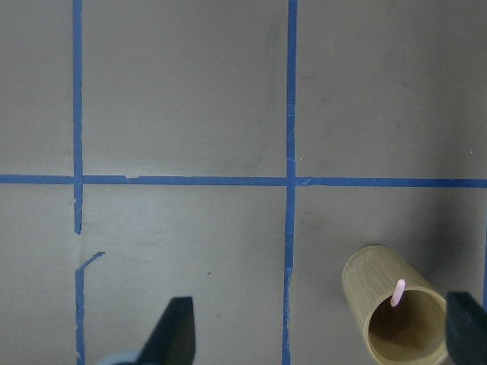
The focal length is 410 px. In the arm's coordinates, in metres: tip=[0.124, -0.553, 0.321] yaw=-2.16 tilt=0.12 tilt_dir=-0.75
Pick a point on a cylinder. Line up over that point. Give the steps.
Cylinder: pixel (404, 334)
Spot straight below the gripper: (293, 204)
Gap right in the image ≈ 0.111 m
Gap up in the image ≈ -0.130 m
Image right, in the arm's axes = (cos(yaw), sin(yaw)) = (cos(-2.16), sin(-2.16)) = (-0.556, -0.831)
Image up, in the arm's axes = (-sin(yaw), cos(yaw)) = (0.831, -0.556)
Move = gap right · image right + gap up · image up = 0.111 · (-0.556, -0.831) + (-0.130) · (0.831, -0.556) = (-0.170, -0.020) m
Goal = tip + move = (0.124, -0.553) + (-0.170, -0.020) = (-0.046, -0.573) m
Length of the move = √((-0.170)² + (-0.020)²) = 0.171 m
Lined up before moving (within 0.02 m)? 0.171 ≥ 0.02, so no
